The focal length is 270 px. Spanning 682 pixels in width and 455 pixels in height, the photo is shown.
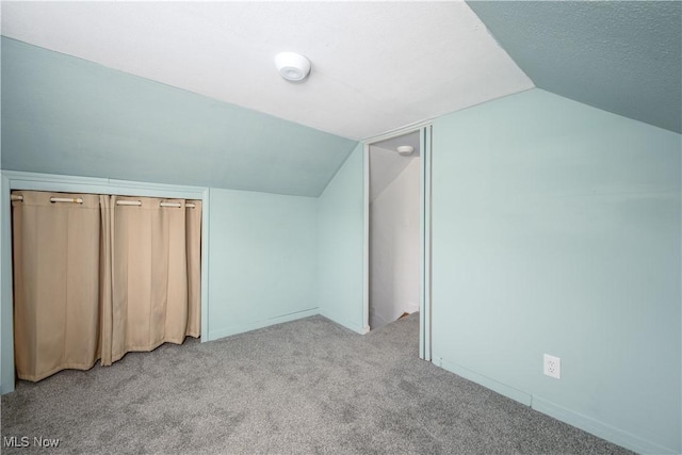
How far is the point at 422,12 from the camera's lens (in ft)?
3.39

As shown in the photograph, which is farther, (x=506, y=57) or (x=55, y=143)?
(x=55, y=143)

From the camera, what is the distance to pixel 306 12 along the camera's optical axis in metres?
1.04

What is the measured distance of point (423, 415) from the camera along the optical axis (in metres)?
1.57

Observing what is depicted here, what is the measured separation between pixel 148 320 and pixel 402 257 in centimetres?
279

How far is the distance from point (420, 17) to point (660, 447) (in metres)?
2.23

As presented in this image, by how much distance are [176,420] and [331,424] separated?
881 millimetres

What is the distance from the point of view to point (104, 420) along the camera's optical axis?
1.51 meters

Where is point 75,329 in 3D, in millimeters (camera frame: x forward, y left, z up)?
(1980, 1956, -753)

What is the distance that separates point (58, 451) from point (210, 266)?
1.40 m

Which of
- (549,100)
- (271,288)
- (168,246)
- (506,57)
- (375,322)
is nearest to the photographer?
(506,57)

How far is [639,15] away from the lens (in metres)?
0.65

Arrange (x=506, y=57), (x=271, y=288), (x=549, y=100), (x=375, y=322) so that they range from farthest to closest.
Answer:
(x=375, y=322) > (x=271, y=288) > (x=549, y=100) > (x=506, y=57)

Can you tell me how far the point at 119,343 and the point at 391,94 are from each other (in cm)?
274

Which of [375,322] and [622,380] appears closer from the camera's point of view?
[622,380]

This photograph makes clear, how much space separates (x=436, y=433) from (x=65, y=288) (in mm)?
2643

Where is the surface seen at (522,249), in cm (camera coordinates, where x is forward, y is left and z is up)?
(167, -113, -14)

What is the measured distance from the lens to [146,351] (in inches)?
88.7

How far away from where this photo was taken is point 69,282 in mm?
1967

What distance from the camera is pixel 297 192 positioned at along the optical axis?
302cm

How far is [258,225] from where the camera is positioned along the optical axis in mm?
2811

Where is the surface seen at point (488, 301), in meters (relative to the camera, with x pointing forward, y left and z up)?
(1.82, -1.00, -0.50)

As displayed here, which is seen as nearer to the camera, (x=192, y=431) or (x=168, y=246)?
(x=192, y=431)
